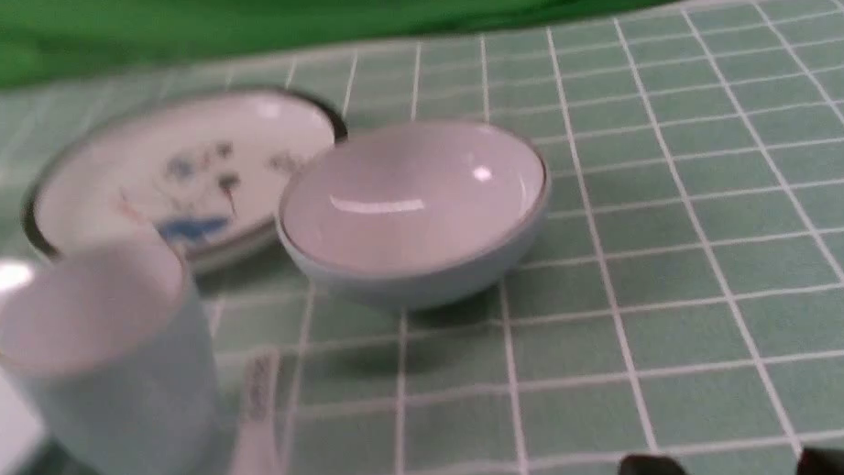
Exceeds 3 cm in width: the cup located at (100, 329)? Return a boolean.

true

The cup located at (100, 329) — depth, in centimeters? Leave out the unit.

33.7

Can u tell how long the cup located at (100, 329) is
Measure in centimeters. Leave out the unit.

9.6

